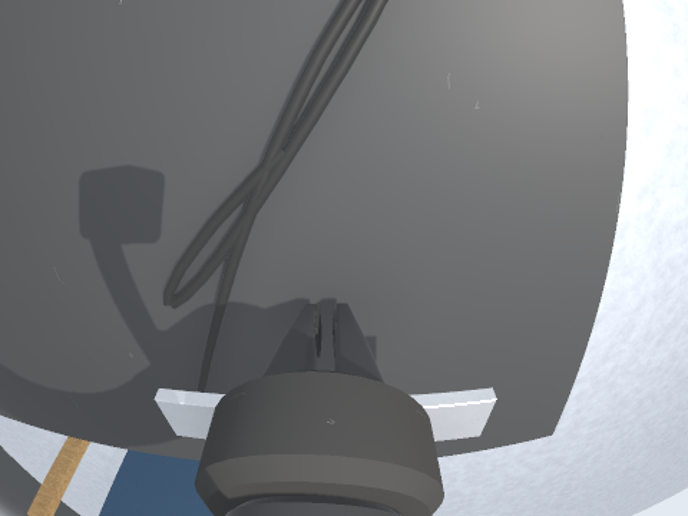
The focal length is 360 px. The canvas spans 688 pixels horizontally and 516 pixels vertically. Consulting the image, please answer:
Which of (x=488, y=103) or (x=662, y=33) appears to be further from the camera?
(x=662, y=33)

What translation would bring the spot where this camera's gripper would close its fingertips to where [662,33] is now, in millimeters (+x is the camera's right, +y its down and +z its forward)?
(946, -693, 446)

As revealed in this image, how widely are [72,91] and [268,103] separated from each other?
0.101m

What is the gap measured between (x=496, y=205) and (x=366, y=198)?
5.7 cm

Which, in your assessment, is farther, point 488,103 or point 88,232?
point 88,232

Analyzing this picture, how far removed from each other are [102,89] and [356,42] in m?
0.113

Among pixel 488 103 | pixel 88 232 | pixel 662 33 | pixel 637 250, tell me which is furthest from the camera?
pixel 637 250

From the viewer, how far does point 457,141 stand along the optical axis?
132 millimetres

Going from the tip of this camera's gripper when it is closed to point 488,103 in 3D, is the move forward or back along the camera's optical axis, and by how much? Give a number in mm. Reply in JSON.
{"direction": "back", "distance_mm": 42}

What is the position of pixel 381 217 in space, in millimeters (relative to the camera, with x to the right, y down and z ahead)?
(16, -17, 150)

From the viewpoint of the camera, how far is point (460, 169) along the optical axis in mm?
138

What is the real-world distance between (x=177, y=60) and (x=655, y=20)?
49.01 inches

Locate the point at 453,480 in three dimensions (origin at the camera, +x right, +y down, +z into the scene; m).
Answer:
(0.605, 1.241, 1.674)

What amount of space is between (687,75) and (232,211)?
1352 mm

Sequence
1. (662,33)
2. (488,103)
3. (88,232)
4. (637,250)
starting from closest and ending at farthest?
(488,103), (88,232), (662,33), (637,250)

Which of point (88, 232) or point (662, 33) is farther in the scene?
point (662, 33)

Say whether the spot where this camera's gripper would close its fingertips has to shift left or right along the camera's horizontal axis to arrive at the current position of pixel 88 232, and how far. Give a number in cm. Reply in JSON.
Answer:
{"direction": "left", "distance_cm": 13.0}

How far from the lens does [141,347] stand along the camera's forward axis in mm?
197

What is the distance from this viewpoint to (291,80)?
12.4 cm

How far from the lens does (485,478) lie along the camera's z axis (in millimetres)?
1669

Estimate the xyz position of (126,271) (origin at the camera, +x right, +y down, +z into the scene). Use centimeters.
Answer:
(-11.7, 0.7, 17.0)

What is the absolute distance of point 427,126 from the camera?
0.130 meters

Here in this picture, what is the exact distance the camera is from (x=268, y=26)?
11.4cm

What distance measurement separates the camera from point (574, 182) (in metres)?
0.136

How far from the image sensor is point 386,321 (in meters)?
0.176

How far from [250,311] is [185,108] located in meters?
0.102

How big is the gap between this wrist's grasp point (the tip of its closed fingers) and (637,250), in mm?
1294
